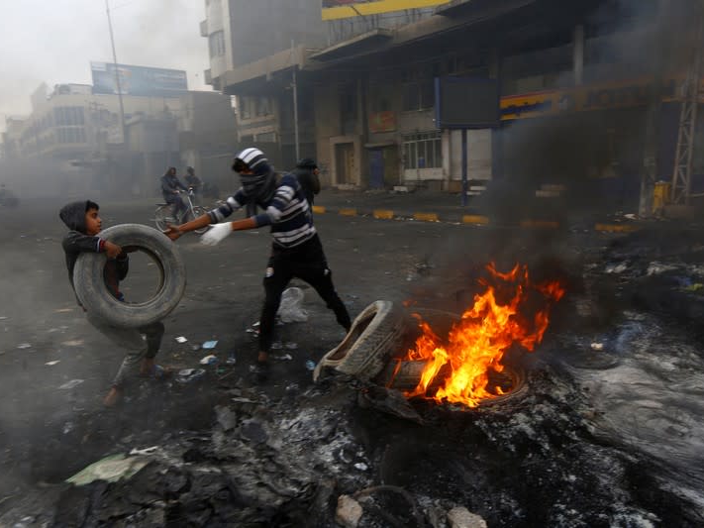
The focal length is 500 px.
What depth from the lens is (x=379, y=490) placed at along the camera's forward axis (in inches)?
102

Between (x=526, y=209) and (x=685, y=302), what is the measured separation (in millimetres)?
5356

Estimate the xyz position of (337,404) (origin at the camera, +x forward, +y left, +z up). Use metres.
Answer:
(3.50, 0.10, -0.99)

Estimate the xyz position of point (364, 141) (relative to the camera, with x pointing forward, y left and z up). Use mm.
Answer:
(25195, -670, 6235)

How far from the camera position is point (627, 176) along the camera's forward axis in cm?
1361

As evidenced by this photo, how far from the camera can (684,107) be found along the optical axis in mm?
11057

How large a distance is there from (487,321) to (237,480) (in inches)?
101

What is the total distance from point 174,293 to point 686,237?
29.0ft

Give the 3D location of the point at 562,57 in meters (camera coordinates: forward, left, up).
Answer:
(16.87, -7.28, 7.10)

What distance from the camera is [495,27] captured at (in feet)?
57.8

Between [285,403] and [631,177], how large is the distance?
13391 millimetres

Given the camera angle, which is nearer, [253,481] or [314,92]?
[253,481]

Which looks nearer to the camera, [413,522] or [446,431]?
[413,522]

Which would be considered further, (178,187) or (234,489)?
(178,187)

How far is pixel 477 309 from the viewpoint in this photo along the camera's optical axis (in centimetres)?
462

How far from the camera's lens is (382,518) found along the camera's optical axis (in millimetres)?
2416

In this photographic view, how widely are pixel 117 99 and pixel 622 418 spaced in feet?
240

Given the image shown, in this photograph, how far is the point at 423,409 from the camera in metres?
3.41

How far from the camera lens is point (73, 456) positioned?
3100 millimetres

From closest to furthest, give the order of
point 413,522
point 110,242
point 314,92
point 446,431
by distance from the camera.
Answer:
point 413,522
point 446,431
point 110,242
point 314,92

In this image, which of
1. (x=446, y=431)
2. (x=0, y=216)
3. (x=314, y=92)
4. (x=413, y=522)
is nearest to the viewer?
(x=413, y=522)

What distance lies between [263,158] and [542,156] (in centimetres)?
929

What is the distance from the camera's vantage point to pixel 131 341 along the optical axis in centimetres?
382
